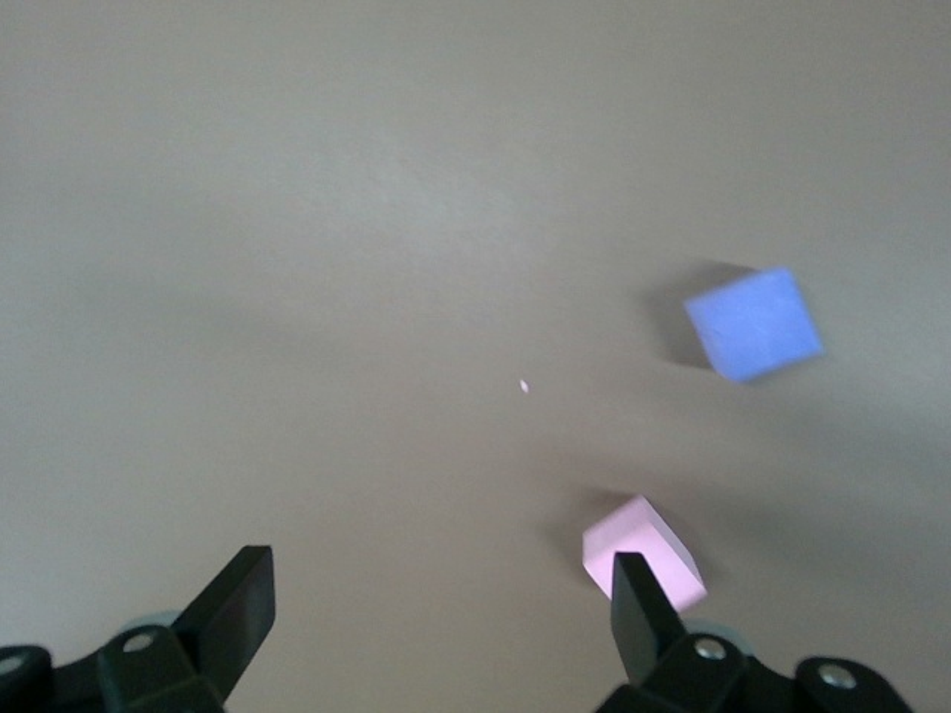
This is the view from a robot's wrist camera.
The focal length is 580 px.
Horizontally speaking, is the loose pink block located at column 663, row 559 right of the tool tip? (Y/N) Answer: Y
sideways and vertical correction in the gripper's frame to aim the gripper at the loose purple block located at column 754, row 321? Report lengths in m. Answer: Shift 0.190 m to the right and 0.070 m up.
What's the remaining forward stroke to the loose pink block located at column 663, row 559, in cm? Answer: Still 23.6 cm.
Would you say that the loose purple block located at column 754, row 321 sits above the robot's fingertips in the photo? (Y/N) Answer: Y.
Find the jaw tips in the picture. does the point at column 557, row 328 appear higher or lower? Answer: The point at column 557, row 328 is higher in the picture.
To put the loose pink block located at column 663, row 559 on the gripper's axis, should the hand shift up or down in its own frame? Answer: In the gripper frame, pointing straight at the loose pink block located at column 663, row 559 requires the gripper to move down.
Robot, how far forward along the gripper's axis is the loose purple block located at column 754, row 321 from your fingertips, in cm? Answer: Around 22.0 cm to go.
